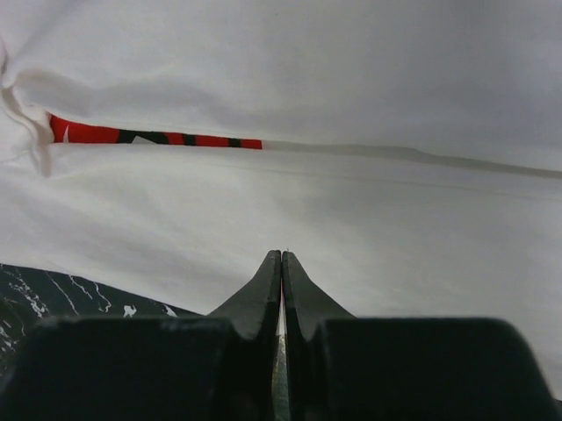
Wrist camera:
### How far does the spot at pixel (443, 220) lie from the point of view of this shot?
Roughly 0.147 m from the viewpoint.

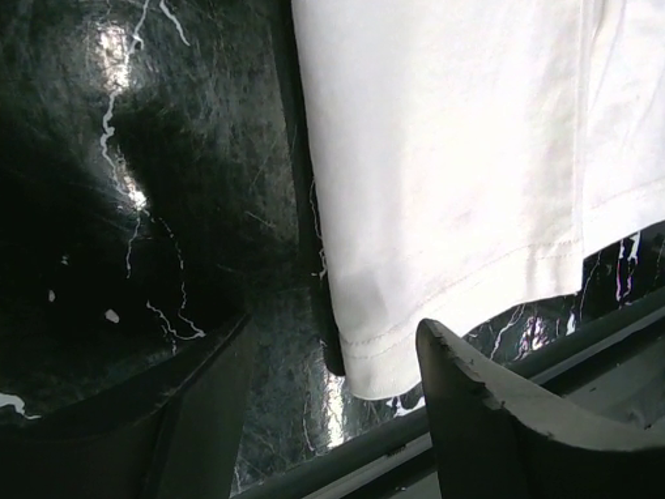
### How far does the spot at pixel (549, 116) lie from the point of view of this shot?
Roughly 0.184 m from the viewpoint.

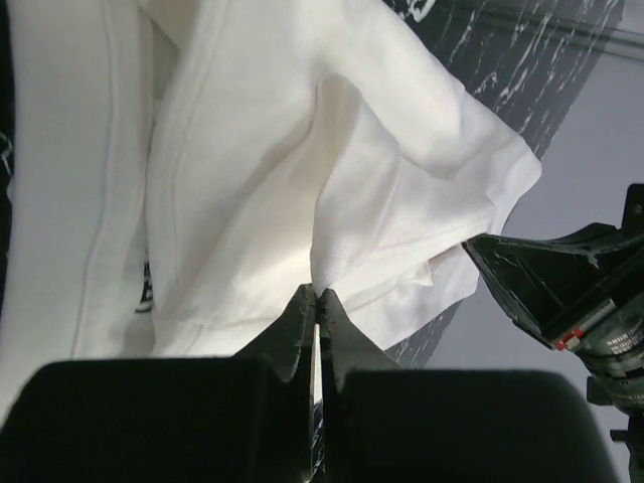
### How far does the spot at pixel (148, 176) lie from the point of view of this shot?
Roughly 0.109 m from the viewpoint.

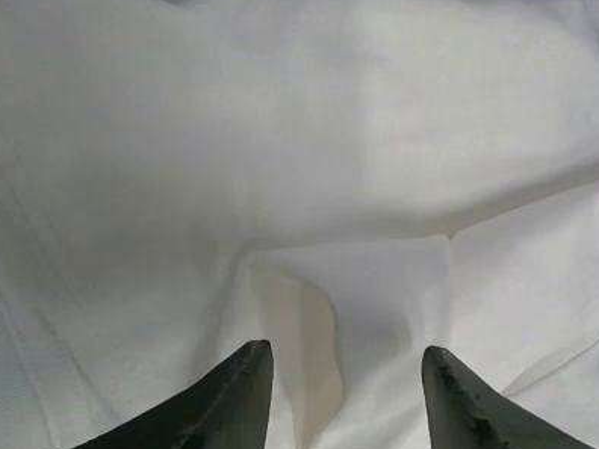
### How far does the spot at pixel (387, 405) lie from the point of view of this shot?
Roughly 0.162 m from the viewpoint.

